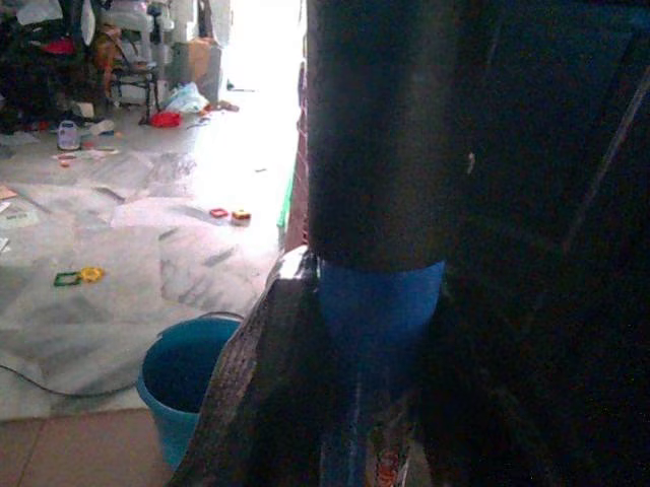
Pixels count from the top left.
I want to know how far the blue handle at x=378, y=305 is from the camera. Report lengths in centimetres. It's roughly 6.5 centimetres from the lens.
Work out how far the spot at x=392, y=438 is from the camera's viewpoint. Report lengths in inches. About 3.1 inches.
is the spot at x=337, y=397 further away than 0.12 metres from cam No
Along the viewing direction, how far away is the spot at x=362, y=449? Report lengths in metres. The camera is 0.079 metres from the spot at x=362, y=449.
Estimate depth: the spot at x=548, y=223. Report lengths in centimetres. 64.7 centimetres, roughly.
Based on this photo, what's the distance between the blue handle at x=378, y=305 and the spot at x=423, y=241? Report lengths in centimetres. Approximately 1.2 centimetres.
